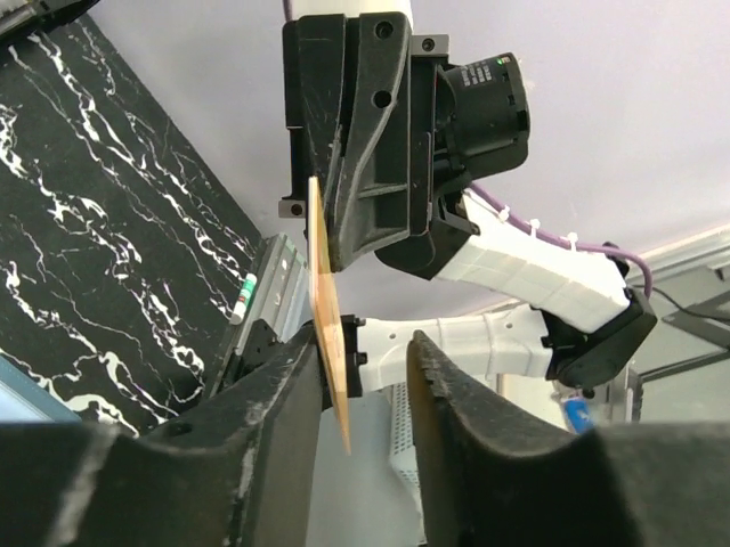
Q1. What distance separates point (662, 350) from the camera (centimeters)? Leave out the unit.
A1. 292.6

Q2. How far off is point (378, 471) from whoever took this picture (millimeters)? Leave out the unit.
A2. 786

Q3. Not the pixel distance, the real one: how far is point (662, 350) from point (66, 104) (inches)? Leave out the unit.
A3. 128.9

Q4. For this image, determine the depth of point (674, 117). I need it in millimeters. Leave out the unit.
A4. 635

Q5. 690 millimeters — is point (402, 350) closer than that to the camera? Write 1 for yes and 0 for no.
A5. 1

